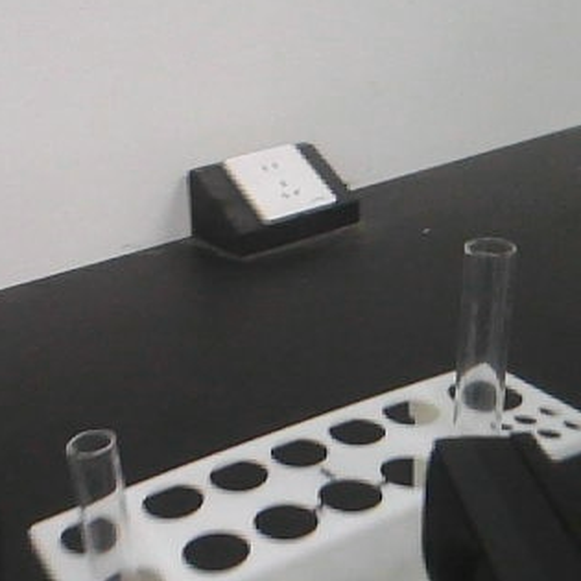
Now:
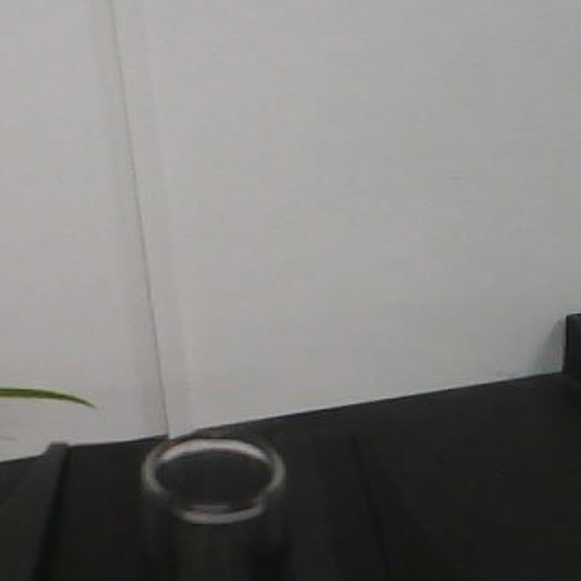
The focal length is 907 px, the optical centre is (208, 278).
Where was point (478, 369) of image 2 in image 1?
[100, 243]
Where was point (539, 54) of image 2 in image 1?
out of view
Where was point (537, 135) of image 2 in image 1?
out of view
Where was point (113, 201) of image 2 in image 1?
out of view
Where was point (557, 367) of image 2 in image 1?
[186, 232]
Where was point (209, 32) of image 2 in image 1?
out of view
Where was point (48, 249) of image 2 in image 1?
out of view
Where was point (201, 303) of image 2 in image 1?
out of view
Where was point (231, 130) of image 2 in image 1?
out of view
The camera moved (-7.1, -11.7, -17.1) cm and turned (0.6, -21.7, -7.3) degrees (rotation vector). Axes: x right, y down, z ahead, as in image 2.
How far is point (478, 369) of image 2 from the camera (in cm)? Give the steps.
Same point in image 1: (100, 243)
Lens distortion: small
With the camera's turn undone = (100, 243) rotated by (-0.6, 21.7, 7.3) degrees = (453, 260)
Disparity in y = 260 - 369 = -109 px
Pixels from centre = 260 - 278 = -18 px
Depth = (focal length × move down - pixels from centre × move ahead) / disparity = (907 × (-11.7) - (-18) × (-17.1)) / (-109) = (-10611.9 - 307.8) / (-109) = -10919.7 / (-109) = 100.2 cm
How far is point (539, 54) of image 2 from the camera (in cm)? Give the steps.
Same point in image 1: out of view, so can't triangulate
Estimated depth ≈ 90.3 cm
